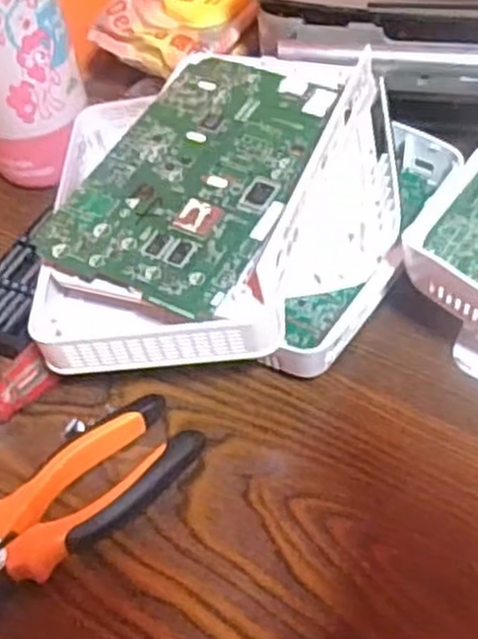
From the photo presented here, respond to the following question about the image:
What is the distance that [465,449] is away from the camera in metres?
0.378

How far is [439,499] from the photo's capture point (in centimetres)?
36.3

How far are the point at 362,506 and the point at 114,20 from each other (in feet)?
1.258

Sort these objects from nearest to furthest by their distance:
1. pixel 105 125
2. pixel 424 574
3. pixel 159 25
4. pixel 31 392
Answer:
pixel 424 574
pixel 31 392
pixel 105 125
pixel 159 25

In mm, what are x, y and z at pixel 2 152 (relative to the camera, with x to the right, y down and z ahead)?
(-154, -109, 518)

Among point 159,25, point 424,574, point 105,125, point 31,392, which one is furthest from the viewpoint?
point 159,25

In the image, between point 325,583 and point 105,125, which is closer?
point 325,583

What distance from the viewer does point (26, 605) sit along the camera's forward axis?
34.7 centimetres

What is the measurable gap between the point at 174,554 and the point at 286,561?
51 millimetres

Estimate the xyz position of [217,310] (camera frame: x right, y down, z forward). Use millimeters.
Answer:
(-10, -4, 361)

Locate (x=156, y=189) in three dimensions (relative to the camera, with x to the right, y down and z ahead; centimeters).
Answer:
(-4.2, -6.6, 40.4)

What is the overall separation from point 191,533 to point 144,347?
9.0 cm

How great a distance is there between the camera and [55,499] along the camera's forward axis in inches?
15.02

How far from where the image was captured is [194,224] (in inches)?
15.32

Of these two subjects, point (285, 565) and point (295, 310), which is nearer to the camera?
point (285, 565)

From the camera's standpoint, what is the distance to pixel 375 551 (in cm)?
35.1

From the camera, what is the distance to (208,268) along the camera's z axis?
14.70 inches

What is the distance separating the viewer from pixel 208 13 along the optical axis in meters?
0.583

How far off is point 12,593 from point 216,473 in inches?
4.26

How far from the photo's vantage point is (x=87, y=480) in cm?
38.9

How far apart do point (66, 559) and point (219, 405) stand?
10.8 centimetres

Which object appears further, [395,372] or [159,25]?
[159,25]

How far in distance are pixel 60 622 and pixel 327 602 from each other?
11.8 centimetres
